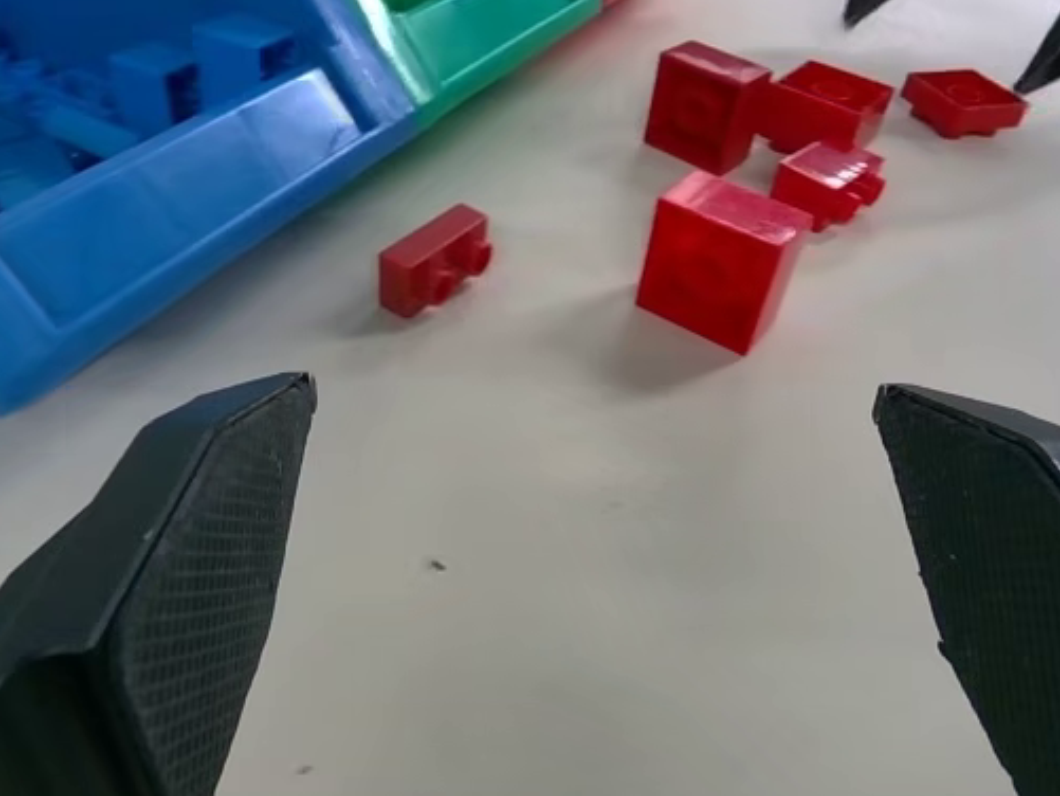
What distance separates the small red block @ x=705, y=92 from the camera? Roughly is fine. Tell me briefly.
The range from the camera to the small red block @ x=705, y=92 is 27cm.
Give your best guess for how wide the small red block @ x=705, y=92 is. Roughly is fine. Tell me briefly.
Measured across, the small red block @ x=705, y=92 comes to 3cm.
